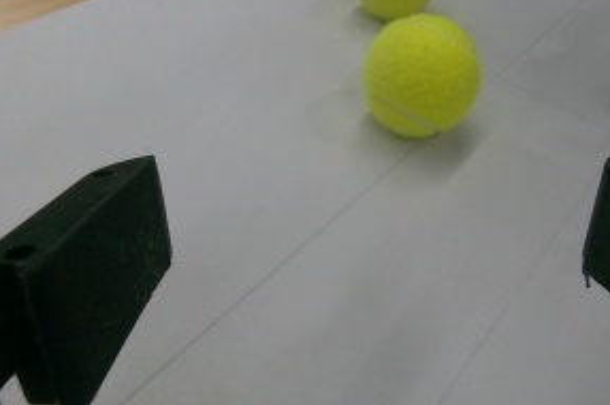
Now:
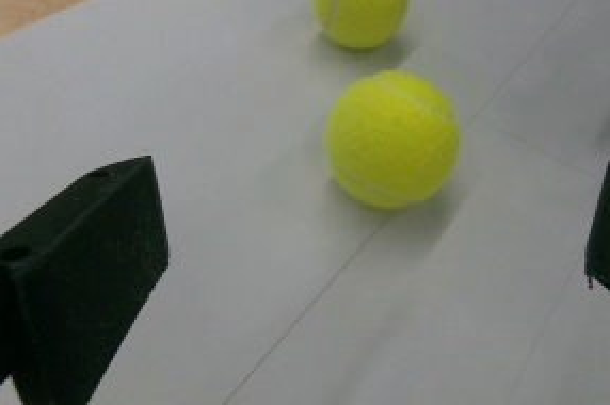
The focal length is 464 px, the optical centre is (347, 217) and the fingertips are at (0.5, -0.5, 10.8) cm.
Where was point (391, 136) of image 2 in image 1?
[421, 60]
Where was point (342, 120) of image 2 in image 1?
[378, 50]
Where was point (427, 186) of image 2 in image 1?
[452, 111]
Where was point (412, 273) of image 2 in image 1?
[435, 191]
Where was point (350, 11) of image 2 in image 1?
out of view
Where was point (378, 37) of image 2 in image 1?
[411, 6]
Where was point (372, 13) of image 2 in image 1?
out of view
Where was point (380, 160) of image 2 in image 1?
[411, 82]
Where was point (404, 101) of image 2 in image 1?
[433, 32]
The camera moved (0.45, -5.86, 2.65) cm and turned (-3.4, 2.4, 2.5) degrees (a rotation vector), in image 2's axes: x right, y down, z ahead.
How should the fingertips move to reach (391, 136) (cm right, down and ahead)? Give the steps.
In image 1: (421, 60)
Lens distortion: small
With the camera's turn undone = (421, 60) rotated by (3.4, -2.4, -2.5) degrees = (395, 27)
Shift in y = 27 - 136 = -109 px
Pixels from centre = 27 - 217 = -190 px
Depth = (focal length × move down - pixels from centre × move ahead) / shift = (464 × (-5.86) - (-190) × 2.65) / (-109) = (-2719.04 - (-503.5)) / (-109) = -2215.54 / (-109) = 20.3 cm
Right of the camera = (x - centre x) × depth / focal length = (391 - 347) × 20.3 / 464 = 1.9 cm
Down from the camera = (y - centre y) × depth / focal length = (136 - 217) × 20.3 / 464 = -3.5 cm
From the fingertips = (right, down, depth) - fingertips = (1.9, -3.5, 20.3) - (0.5, -0.5, 10.8) = (1.4, -3.0, 9.5) cm
If I closed now, would that point be between the fingertips? no
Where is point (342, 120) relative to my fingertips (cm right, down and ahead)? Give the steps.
In image 1: (378, 50)
Lens distortion: small
With the camera's turn undone = (378, 50) rotated by (3.4, -2.4, -2.5) degrees = (351, 18)
Shift in y = 18 - 120 = -102 px
Pixels from centre = 18 - 217 = -199 px
Depth = (focal length × move down - pixels from centre × move ahead) / shift = (464 × (-5.86) - (-199) × 2.65) / (-102) = (-2719.04 - (-527.35)) / (-102) = -2191.69 / (-102) = 21.5 cm
Right of the camera = (x - centre x) × depth / focal length = (342 - 347) × 21.5 / 464 = -0.2 cm
Down from the camera = (y - centre y) × depth / focal length = (120 - 217) × 21.5 / 464 = -4.5 cm
From the fingertips = (right, down, depth) - fingertips = (-0.2, -4.5, 21.5) - (0.5, -0.5, 10.8) = (-0.7, -4.0, 10.7) cm
If I closed now, would that point be between the fingertips? no
